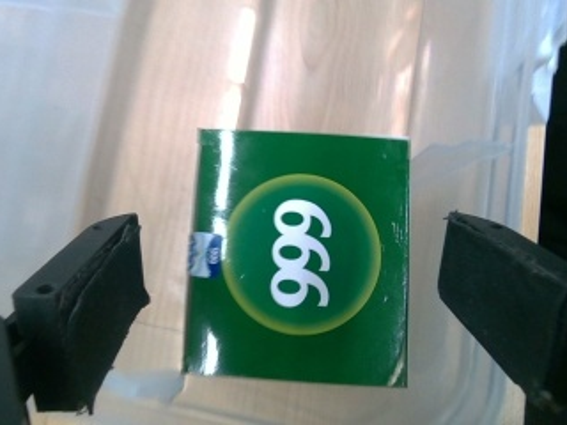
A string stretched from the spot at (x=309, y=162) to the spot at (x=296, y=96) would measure 0.10m.
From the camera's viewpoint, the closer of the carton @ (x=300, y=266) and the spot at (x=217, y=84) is the carton @ (x=300, y=266).
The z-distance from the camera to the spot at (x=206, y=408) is 0.20m.
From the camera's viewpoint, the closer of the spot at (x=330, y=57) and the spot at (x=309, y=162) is the spot at (x=309, y=162).
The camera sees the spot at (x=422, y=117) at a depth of 0.22m.
